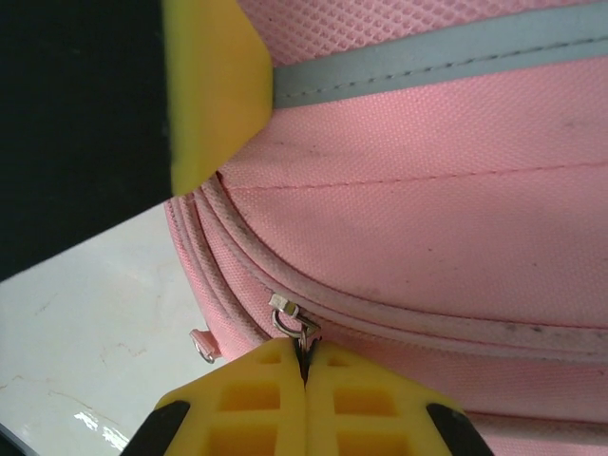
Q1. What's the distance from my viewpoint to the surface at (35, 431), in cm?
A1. The camera is 26.2 centimetres from the surface at (35, 431).

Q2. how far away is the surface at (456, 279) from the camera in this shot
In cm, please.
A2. It's 7.6 centimetres away.

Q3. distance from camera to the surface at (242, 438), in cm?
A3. The camera is 5.9 centimetres from the surface at (242, 438).

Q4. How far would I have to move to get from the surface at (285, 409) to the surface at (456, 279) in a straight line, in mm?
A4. About 42 millimetres apart.

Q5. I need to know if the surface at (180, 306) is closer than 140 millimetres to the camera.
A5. no

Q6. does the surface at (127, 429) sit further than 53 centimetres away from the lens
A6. no

